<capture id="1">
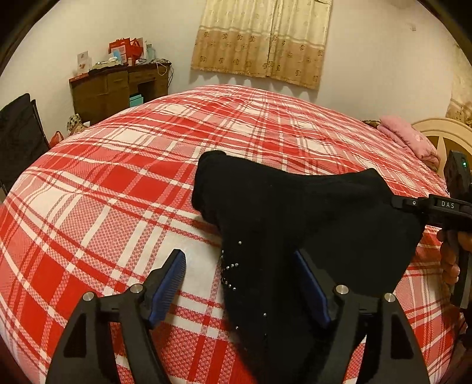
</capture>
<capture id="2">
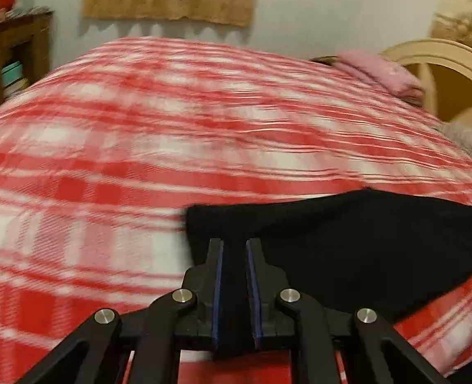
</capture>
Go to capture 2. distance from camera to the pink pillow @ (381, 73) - 47.4 in.
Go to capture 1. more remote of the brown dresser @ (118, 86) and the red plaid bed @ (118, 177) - The brown dresser.
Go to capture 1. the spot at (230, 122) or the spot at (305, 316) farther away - The spot at (230, 122).
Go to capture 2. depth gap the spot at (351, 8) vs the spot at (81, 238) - 67.4 in.
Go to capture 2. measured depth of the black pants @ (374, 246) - 9.5 in.
